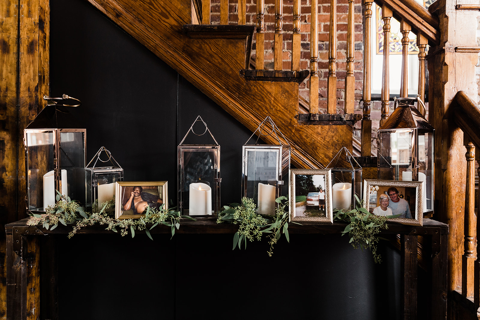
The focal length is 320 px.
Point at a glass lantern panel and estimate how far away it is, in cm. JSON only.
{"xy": [40, 170], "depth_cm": 106.9}
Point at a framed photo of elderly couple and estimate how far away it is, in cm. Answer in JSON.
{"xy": [395, 200], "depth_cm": 102.4}
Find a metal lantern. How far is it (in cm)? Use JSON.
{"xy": [54, 157], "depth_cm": 106.3}
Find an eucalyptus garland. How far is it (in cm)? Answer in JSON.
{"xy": [103, 217], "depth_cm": 101.5}
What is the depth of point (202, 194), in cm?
104.9
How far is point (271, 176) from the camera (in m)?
1.059
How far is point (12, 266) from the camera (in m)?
1.032
